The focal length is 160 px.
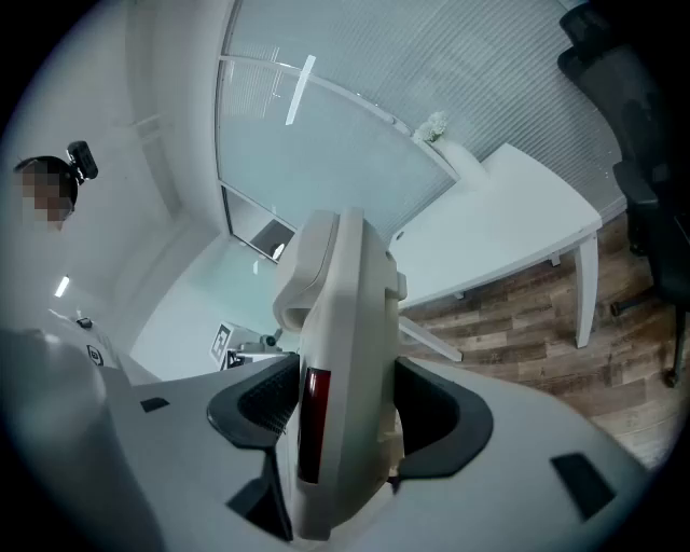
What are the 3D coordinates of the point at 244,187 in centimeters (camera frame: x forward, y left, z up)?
(116.7, 86.9, 75.9)

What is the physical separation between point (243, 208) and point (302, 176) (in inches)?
46.39

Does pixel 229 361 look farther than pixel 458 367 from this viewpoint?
No

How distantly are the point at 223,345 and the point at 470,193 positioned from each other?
0.77 meters

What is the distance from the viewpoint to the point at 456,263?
0.37 metres

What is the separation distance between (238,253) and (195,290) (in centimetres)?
70.0

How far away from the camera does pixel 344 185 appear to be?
0.89 m

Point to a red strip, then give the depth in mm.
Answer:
(314,422), 65 mm

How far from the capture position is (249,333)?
0.23 m

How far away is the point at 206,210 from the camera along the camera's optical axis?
1599 mm

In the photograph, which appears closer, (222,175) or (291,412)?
(291,412)

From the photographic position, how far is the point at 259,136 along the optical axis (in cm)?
78.6

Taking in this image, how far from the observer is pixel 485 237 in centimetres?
31.6

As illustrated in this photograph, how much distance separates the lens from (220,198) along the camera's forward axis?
1.36 metres

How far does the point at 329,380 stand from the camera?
0.07 metres

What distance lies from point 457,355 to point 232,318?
2083 millimetres

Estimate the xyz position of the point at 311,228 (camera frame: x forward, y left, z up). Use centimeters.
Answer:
(10.1, 2.2, 3.0)

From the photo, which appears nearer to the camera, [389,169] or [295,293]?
[295,293]
